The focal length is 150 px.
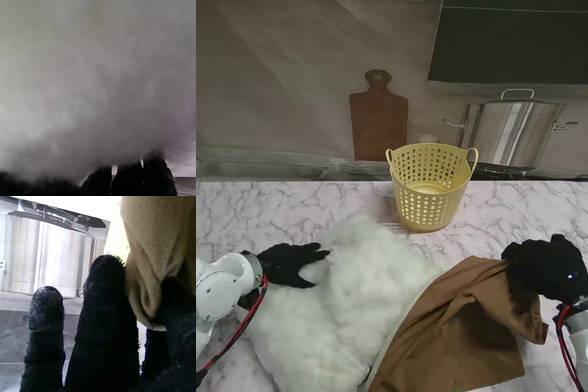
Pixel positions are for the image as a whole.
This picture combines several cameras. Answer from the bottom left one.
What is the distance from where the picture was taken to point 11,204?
461 millimetres

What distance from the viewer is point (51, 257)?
508 mm

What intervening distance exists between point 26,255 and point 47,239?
0.264 ft

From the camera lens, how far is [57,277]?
1.700 ft

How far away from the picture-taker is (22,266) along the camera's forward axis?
0.490 m

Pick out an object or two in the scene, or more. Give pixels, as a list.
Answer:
- pillowcase [154,285]

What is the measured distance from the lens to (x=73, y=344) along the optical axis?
54.6 cm

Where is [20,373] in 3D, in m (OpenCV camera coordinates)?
(-0.249, 0.261, 0.518)

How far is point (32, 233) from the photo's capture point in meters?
0.484

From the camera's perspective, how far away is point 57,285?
521mm

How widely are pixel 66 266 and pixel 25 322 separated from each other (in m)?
0.225

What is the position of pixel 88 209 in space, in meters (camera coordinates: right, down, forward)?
(-0.027, -0.248, 0.446)

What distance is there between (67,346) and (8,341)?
179 mm

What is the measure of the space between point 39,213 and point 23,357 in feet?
1.491

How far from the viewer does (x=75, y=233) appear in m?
0.521
